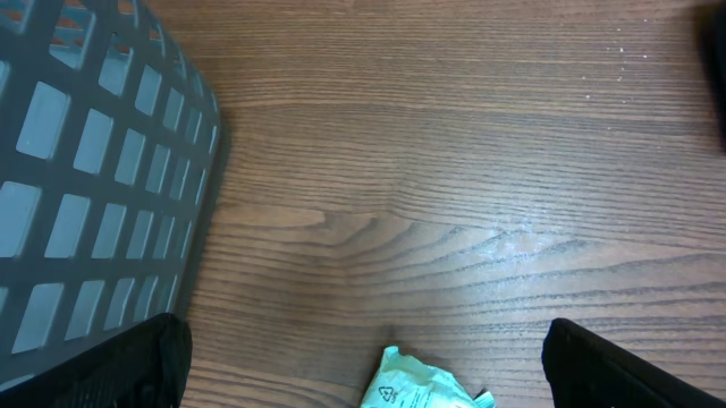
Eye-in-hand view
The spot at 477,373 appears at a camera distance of 25.0 centimeters.
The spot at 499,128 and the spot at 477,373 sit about 17.7 centimeters from each other.
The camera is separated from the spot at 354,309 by 26.8 centimeters.
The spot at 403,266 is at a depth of 26.9 centimeters.
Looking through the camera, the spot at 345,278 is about 27.3 centimeters away.
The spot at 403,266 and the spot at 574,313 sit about 12.0 centimeters from each other.
